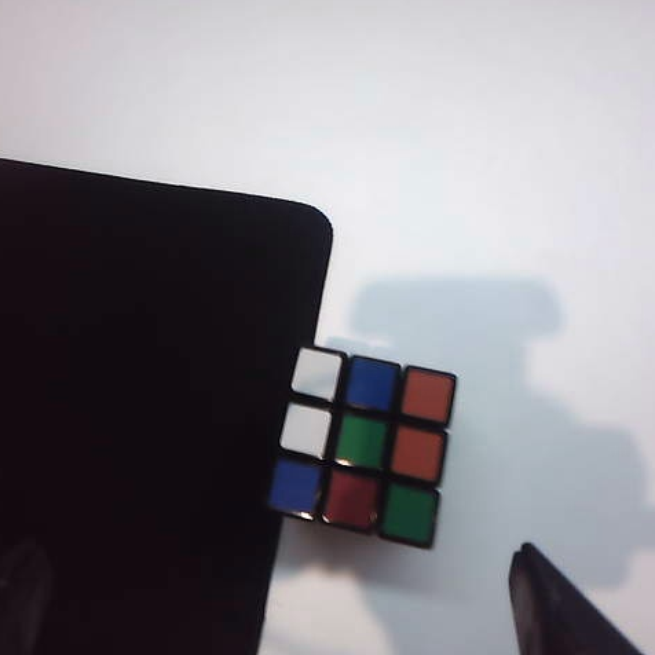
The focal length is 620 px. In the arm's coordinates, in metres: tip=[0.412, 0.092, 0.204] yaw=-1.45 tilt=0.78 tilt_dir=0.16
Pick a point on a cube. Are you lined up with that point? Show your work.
Cube: at (362, 442)
Where the gripper would land, going straight down: (330, 515)
Error right in the image ~ 0.010 m
Error up in the image ~ 0.024 m
Image right, in the arm's axes = (cos(yaw), sin(yaw)) = (cos(-1.45), sin(-1.45)) = (0.121, -0.993)
Image up, in the arm's axes = (-sin(yaw), cos(yaw)) = (0.993, 0.121)
Move = error right * image right + error up * image up = 0.010 * (0.121, -0.993) + 0.024 * (0.993, 0.121) = (0.025, -0.007) m
Target = tip + move = (0.412, 0.092) + (0.025, -0.007) = (0.437, 0.085) m
Length of the move = sqrt(0.025**2 + (-0.007)**2) = 0.026 m
Lined up (within 0.02 m)? 0.026 >= 0.02, so no
